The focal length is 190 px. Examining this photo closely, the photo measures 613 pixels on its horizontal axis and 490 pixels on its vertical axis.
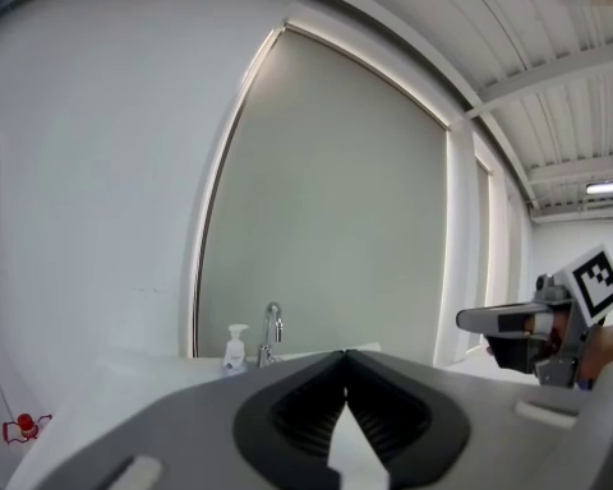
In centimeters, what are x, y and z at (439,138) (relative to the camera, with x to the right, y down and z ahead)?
(109.1, -94.2, 129.4)

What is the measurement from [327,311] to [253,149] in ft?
2.49

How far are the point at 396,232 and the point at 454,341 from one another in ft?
3.17

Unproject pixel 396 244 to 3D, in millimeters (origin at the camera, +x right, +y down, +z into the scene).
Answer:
(504, -9, 1006)

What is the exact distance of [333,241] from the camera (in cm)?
85.6

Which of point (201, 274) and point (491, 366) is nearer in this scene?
point (201, 274)

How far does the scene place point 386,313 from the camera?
953mm

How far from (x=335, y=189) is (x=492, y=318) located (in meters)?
0.81

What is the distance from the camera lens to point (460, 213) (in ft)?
3.94

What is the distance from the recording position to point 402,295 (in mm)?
1010

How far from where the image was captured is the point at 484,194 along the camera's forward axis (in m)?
1.62

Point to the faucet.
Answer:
(270, 334)

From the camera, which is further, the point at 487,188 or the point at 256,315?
the point at 487,188

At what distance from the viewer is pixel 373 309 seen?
92.0 centimetres

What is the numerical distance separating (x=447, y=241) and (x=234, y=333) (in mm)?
1501

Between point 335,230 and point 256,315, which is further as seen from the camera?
point 335,230

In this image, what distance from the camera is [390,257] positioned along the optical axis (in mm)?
982

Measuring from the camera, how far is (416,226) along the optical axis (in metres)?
1.09
